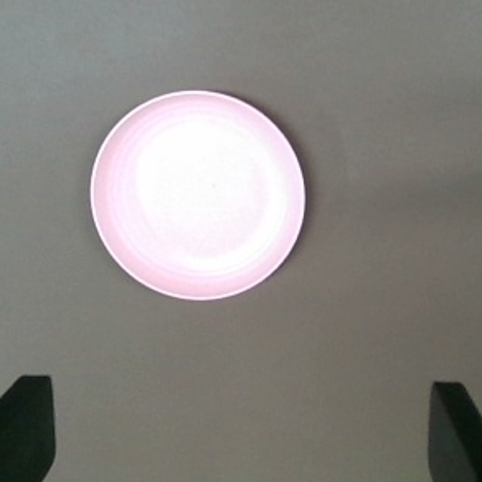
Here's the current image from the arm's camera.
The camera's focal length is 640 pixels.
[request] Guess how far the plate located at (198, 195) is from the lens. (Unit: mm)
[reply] roughly 606 mm
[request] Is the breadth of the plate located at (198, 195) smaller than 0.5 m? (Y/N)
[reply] Y
